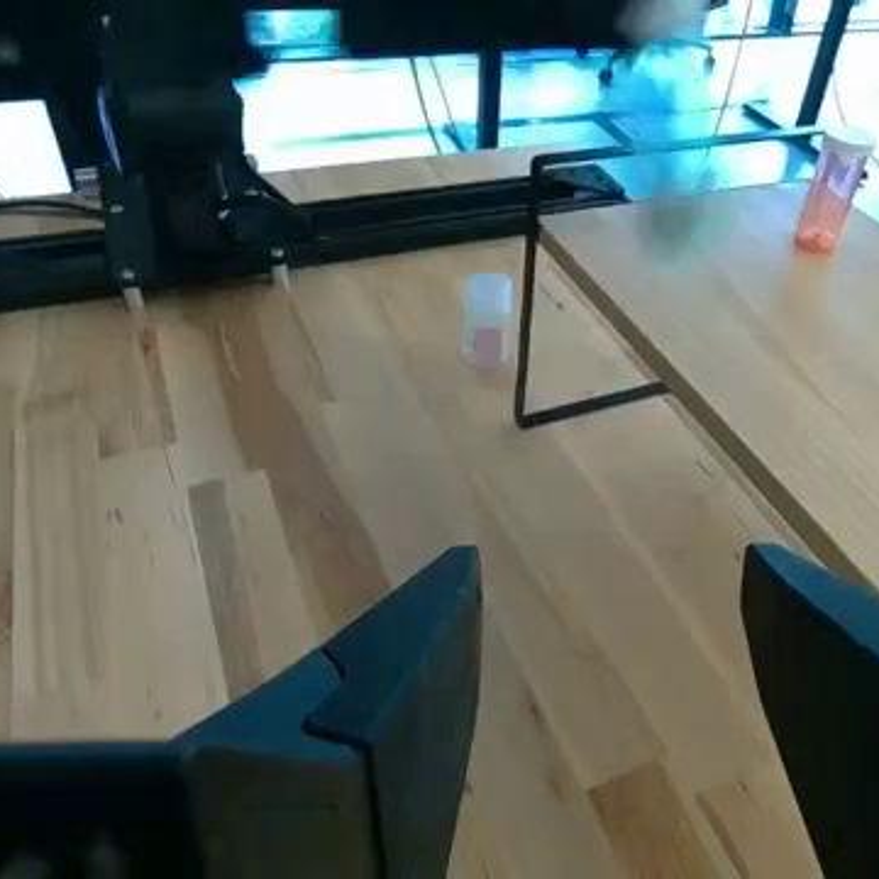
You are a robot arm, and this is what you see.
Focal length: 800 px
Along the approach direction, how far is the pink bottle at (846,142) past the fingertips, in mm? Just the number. 317
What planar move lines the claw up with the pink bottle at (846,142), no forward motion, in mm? right 132, up 57
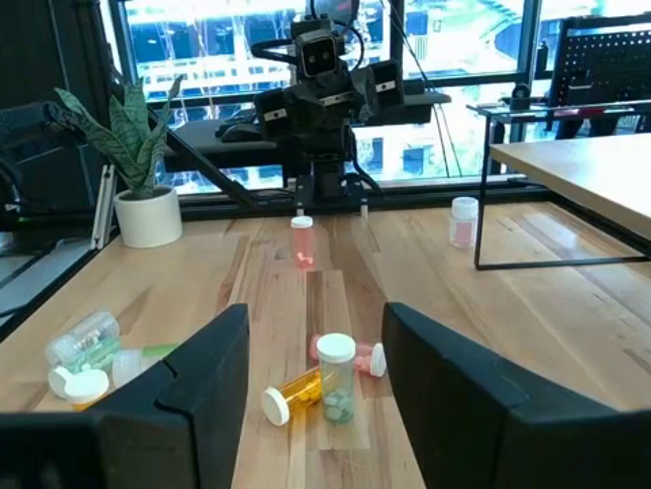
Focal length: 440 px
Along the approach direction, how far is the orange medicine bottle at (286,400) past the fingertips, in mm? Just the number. 166
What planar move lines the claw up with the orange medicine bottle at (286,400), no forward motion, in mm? left 8, down 163
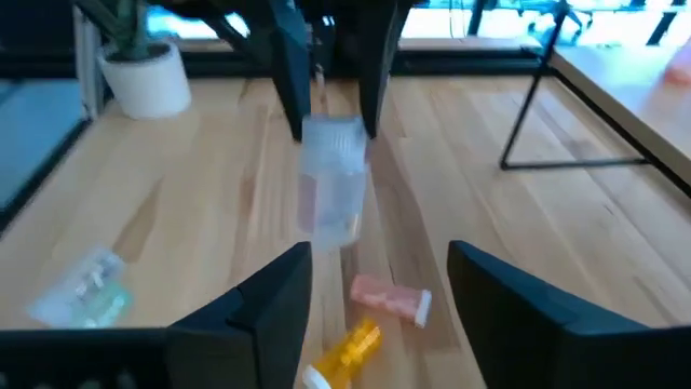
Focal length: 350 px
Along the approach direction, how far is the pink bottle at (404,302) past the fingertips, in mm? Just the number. 133
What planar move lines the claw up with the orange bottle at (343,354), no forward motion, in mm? left 18, down 137
